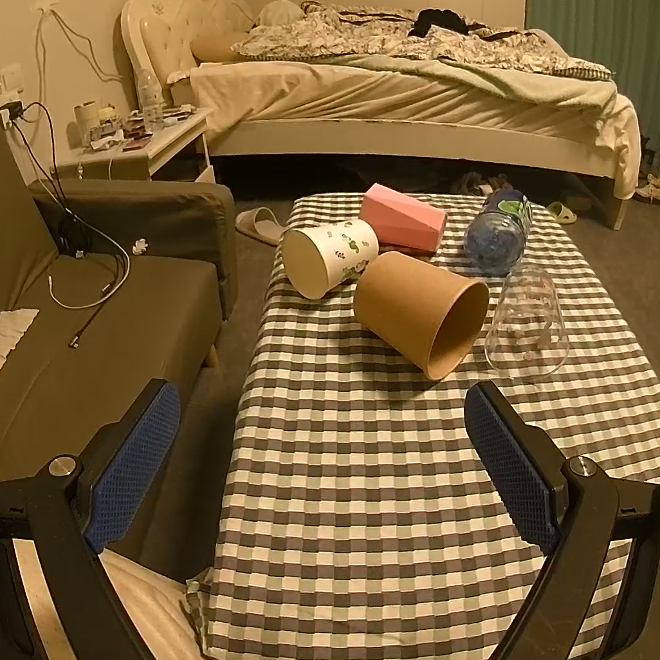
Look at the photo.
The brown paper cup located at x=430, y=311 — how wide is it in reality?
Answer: 2.9 in.
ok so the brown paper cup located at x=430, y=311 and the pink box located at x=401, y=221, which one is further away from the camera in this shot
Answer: The pink box.
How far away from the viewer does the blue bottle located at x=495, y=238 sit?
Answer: 16.1 in.
